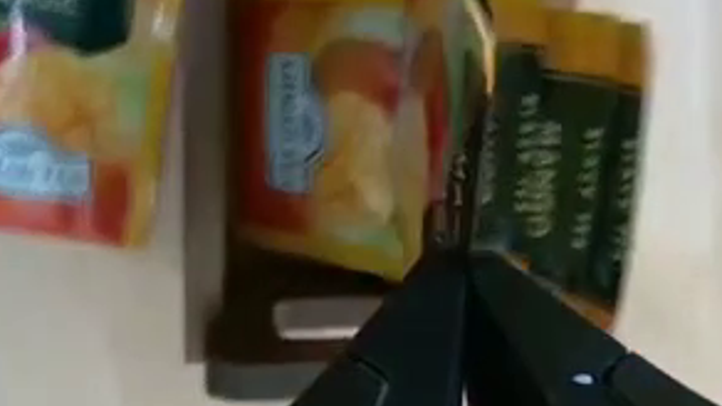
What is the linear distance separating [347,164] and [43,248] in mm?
85

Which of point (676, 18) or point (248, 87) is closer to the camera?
point (248, 87)

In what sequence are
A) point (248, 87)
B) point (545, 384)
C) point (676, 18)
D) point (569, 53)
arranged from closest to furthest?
point (545, 384) → point (569, 53) → point (248, 87) → point (676, 18)

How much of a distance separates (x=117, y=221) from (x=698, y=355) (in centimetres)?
17.8

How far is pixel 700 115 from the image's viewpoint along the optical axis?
22.8 centimetres

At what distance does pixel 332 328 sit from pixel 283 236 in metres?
0.031

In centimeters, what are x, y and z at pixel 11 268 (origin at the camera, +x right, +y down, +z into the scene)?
(-8.7, 1.6, 20.6)

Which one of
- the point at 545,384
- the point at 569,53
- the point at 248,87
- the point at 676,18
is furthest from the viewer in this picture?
the point at 676,18

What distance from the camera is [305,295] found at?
0.185 metres

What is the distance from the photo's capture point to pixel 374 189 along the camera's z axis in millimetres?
171

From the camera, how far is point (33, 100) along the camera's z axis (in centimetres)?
19.2

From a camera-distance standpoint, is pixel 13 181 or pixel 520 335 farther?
pixel 13 181

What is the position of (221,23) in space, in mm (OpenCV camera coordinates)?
(-34, -44, 197)

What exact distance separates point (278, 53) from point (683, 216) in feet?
0.433

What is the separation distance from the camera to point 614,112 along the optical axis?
0.470ft

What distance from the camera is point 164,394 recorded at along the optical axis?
223 millimetres

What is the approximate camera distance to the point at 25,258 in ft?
0.677

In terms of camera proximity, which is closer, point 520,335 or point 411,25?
point 520,335

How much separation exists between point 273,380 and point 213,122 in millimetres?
72

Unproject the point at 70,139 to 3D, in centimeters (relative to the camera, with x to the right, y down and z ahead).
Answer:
(-7.0, -1.5, 19.6)

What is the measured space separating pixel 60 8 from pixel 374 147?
8.2 centimetres

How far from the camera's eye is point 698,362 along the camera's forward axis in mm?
251

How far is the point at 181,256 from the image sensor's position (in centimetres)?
21.3
